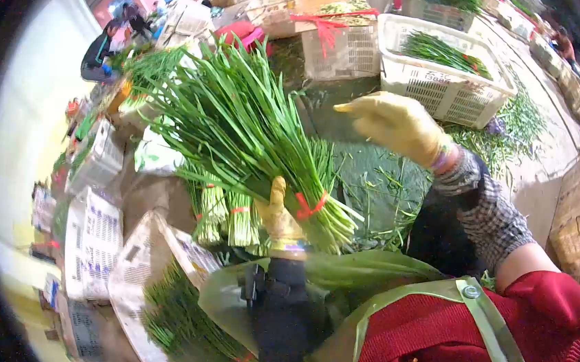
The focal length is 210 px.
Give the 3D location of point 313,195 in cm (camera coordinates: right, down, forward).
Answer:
(4.1, 2.6, 37.7)

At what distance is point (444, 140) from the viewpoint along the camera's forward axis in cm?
21.7

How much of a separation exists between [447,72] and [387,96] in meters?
0.649

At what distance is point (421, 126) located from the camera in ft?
0.692

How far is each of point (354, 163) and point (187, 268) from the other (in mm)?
728

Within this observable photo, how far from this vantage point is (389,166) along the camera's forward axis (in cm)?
81.5

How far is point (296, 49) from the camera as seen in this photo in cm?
128.5

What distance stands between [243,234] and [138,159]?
2.372 ft

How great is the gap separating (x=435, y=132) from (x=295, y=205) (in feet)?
0.851

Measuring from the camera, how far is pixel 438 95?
0.682m

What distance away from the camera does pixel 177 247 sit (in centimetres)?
50.5

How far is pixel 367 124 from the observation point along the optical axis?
25.3 cm

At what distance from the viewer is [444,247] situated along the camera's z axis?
0.563 m

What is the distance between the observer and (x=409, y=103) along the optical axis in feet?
0.717

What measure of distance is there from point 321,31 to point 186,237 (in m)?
0.972

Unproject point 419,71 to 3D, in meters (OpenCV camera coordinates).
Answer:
(0.482, -0.424, 0.614)

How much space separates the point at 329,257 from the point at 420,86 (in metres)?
0.741

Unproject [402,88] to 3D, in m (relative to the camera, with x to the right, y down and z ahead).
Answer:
(0.452, -0.386, 0.718)
